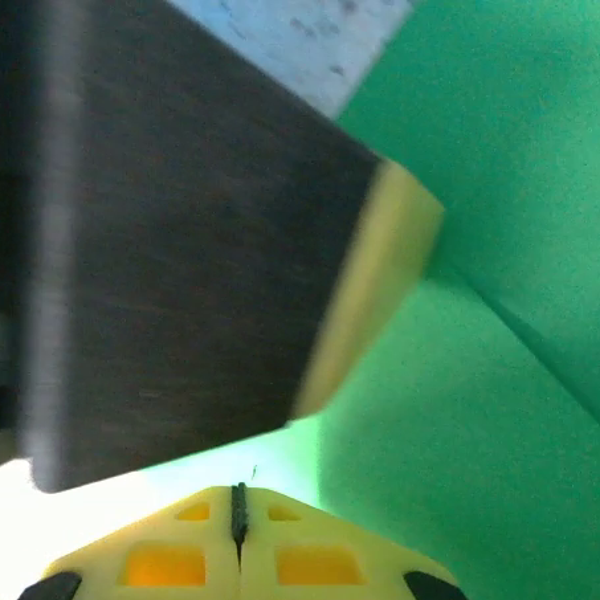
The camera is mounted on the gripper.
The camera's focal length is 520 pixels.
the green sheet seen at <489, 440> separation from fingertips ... 4.5 centimeters
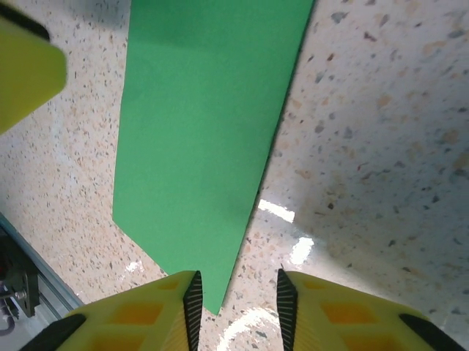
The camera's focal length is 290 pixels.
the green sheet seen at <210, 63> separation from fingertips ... 8.8 centimeters
